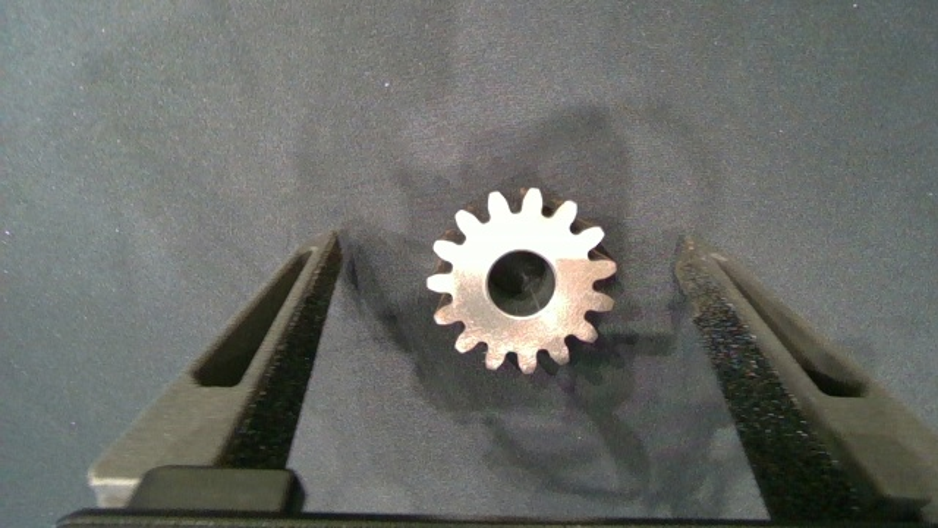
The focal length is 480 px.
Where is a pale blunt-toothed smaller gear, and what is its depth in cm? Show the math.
Position in the image: (535, 233)
Edge pixels: (512, 350), (532, 189)
Apparent span = sqrt((532 - 512)^2 + (350 - 189)^2) = 162 px
Real span ≈ 3.7 cm
Distance from the camera = focal length * real span / apparent span = 480 * 3.7 / 162 = 11.0 cm
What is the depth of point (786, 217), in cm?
12.9
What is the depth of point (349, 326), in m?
0.14
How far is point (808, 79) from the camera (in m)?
0.12
